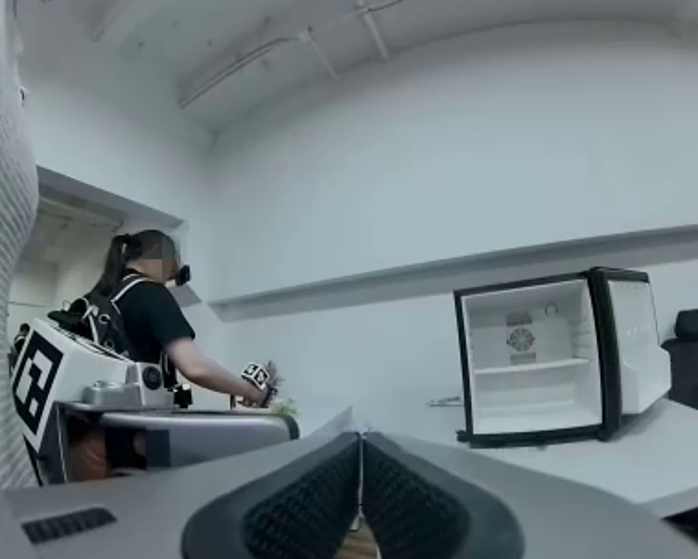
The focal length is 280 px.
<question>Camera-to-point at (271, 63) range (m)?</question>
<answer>roughly 2.02m</answer>
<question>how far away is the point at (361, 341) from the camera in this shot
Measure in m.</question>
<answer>roughly 1.67m</answer>
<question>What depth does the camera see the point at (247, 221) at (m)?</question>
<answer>roughly 2.17m</answer>
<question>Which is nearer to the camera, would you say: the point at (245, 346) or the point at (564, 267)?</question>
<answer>the point at (564, 267)</answer>
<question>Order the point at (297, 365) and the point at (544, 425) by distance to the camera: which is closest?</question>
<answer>the point at (544, 425)</answer>
